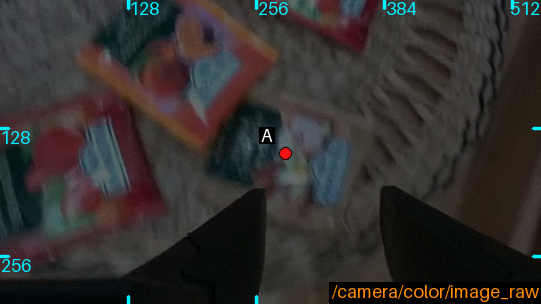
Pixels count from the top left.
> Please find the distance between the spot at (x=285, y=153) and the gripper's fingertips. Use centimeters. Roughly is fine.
About 8 centimeters.
